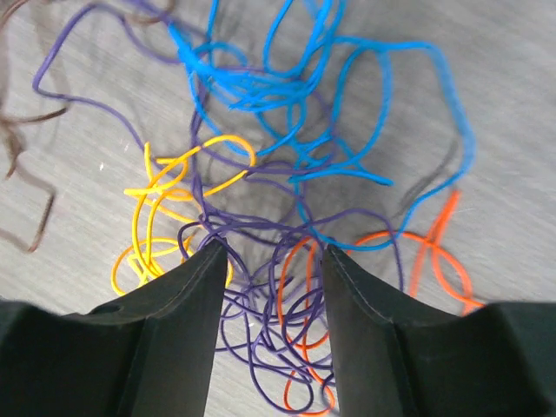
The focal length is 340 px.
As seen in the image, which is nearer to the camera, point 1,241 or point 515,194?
point 515,194

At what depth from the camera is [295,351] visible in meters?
0.202

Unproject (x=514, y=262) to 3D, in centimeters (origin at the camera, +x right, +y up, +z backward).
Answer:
(10.5, -2.4, -15.0)

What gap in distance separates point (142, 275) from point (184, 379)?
0.141 m

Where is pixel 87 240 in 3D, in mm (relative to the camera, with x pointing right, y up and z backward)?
(-123, -21, -217)

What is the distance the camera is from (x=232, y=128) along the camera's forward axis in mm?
157

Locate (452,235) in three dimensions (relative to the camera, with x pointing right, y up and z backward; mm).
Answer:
(78, -12, -152)

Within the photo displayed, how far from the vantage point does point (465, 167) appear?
138 millimetres

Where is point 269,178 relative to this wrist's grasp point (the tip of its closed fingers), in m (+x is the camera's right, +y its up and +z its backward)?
(-0.002, 0.032, -0.014)

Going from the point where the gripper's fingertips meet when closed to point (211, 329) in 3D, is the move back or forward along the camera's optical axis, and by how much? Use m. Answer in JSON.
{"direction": "back", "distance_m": 0.031}

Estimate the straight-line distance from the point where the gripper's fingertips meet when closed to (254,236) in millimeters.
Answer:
33

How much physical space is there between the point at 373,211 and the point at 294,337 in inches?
3.67

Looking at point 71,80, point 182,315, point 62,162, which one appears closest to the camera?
point 182,315

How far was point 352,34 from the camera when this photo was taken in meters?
0.127

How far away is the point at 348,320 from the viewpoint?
0.092 meters

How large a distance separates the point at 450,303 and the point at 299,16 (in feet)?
0.488

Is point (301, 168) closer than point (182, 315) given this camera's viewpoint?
No

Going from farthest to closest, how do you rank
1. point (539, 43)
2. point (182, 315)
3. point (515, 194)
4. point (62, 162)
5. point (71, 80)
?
point (62, 162)
point (71, 80)
point (515, 194)
point (539, 43)
point (182, 315)

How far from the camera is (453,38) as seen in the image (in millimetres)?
120

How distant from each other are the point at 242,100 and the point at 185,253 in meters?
0.093

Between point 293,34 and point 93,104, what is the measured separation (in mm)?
108

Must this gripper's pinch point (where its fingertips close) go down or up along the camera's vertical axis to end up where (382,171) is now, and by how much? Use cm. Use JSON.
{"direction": "up", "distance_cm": 3.4}

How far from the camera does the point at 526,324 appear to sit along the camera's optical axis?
3.4cm

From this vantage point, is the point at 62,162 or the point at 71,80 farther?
the point at 62,162

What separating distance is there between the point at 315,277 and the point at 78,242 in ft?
0.511

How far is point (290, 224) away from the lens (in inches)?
6.76

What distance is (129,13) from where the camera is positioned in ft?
0.477
